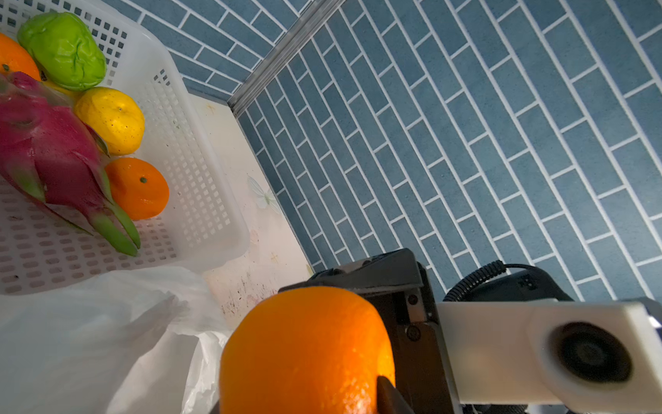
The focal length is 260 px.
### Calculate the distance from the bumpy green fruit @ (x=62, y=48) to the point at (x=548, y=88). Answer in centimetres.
71.5 centimetres

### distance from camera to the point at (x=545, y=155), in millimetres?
534 millimetres

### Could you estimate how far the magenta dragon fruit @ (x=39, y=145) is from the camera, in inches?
8.4 inches

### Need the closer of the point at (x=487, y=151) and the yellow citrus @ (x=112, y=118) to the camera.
The yellow citrus @ (x=112, y=118)

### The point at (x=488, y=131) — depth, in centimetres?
56.2 centimetres

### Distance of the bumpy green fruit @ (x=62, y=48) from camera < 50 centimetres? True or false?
True

